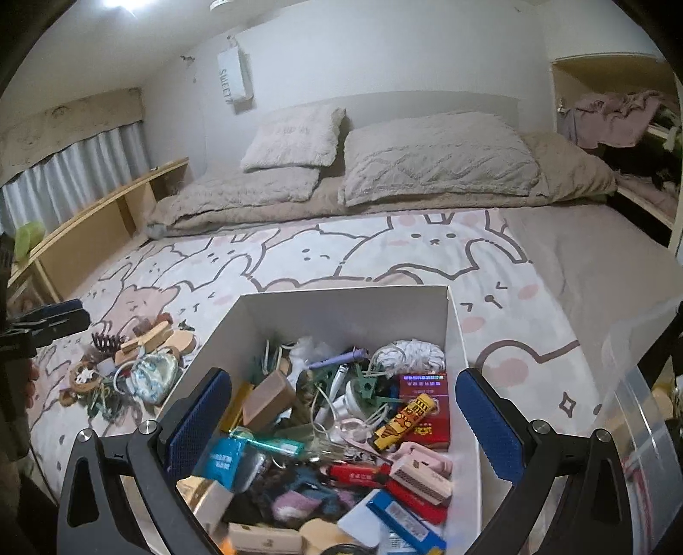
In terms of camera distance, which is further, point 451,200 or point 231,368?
point 451,200

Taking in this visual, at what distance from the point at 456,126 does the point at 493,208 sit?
1.293 ft

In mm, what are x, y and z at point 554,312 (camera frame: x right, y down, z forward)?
(341, 50, 323)

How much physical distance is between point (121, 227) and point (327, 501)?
158.1cm

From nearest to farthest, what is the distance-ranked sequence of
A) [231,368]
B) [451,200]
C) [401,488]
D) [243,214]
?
[401,488], [231,368], [451,200], [243,214]

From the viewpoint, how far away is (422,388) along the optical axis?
0.27 meters

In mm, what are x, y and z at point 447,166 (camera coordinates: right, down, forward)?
(329, -353, 735)

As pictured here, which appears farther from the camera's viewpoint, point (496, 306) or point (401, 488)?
point (496, 306)

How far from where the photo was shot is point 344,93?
0.99m

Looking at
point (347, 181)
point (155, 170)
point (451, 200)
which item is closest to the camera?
point (451, 200)

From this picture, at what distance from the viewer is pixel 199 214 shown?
93.4 centimetres

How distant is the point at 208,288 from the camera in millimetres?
599

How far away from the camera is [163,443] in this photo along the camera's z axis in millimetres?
54

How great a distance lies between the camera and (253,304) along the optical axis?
0.34 meters

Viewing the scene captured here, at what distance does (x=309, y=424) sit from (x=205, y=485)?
0.13 m

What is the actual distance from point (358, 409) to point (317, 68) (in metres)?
1.30

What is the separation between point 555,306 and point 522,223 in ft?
1.06

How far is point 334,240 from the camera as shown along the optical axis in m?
0.69

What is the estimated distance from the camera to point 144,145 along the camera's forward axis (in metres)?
1.20

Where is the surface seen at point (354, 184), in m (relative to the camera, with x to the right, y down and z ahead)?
(0.040, -0.300, 0.818)

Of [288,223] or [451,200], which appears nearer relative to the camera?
[451,200]

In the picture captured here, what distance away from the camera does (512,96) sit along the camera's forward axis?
0.82 m

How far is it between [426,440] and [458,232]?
51.4 centimetres
